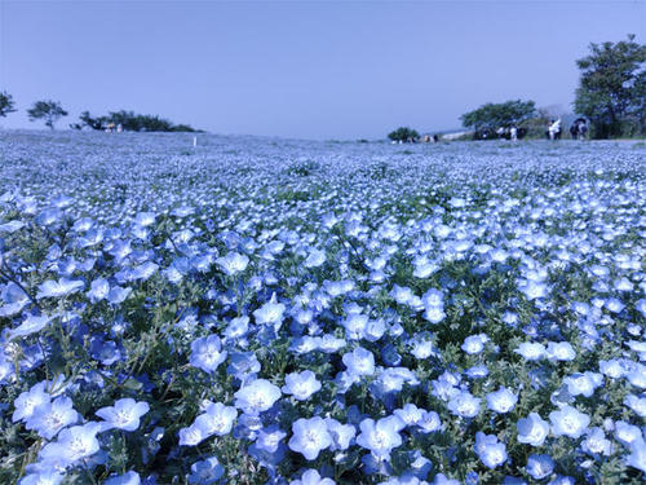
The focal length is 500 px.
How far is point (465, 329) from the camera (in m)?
0.248
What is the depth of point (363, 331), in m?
0.237
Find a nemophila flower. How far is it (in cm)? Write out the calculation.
Position in the image: (72, 444)
Edge pixels: (41, 459), (101, 430)
Apparent size = √((101 − 41)² + (459 − 430)²) = 67 px
Physical size ≈ 3.0 cm
Depth = focal length × physical size ÷ apparent size = 500 × 3.0 ÷ 67 = 22.4 cm
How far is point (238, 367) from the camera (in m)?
0.232
